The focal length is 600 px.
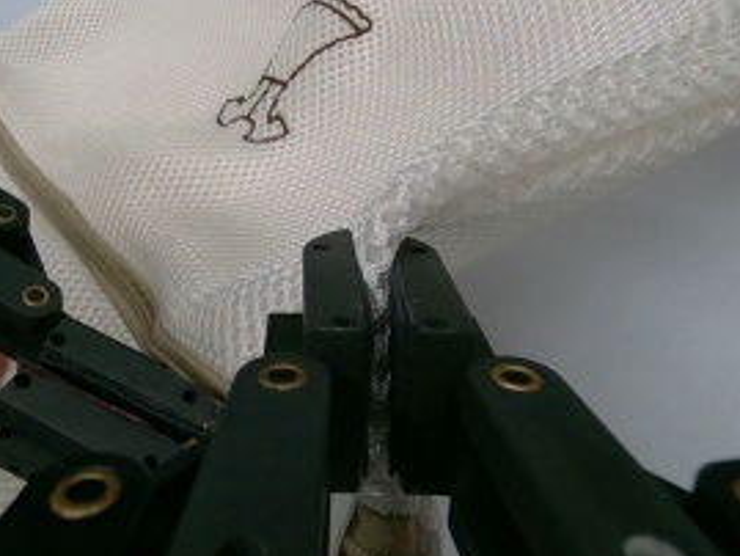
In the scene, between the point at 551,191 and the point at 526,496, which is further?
the point at 551,191

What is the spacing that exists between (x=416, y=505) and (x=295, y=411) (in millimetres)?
35

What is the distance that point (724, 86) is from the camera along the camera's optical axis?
14.8cm

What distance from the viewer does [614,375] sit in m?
0.176

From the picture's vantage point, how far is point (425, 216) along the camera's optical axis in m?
0.128

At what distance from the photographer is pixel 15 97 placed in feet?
0.978

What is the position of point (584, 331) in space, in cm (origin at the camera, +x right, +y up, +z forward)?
(6.3, -1.6, 18.5)

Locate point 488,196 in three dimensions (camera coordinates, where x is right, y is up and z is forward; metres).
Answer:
(0.027, 0.019, 0.140)

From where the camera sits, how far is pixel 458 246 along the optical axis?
0.548 ft

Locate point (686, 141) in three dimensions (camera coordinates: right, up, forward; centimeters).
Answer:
(7.7, 3.4, 15.3)

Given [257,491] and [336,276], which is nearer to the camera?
[257,491]

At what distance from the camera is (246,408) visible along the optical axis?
0.217ft

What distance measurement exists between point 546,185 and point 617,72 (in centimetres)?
2.9

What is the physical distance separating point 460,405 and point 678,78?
107 millimetres

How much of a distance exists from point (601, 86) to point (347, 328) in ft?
0.298

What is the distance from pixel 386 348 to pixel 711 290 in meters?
0.135

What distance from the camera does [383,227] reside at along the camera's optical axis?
0.111m

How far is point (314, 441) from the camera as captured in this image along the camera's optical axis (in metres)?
0.062

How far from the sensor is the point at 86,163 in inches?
10.17

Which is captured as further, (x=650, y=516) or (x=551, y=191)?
(x=551, y=191)

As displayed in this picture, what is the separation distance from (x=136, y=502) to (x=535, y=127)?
0.353ft

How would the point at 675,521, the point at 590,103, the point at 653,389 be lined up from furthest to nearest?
the point at 653,389
the point at 590,103
the point at 675,521

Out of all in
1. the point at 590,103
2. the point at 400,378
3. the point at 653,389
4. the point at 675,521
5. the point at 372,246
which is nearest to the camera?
the point at 675,521
